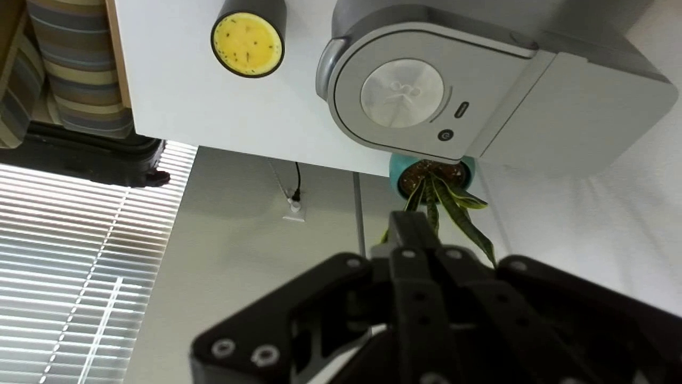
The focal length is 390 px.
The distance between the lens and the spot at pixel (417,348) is 8 cm.
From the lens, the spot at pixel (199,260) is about 106 cm away.
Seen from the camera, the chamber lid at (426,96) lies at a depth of 29 cm.
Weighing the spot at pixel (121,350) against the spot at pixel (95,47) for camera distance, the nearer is the spot at pixel (95,47).
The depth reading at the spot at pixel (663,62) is 60 cm.
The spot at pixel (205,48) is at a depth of 59 cm.
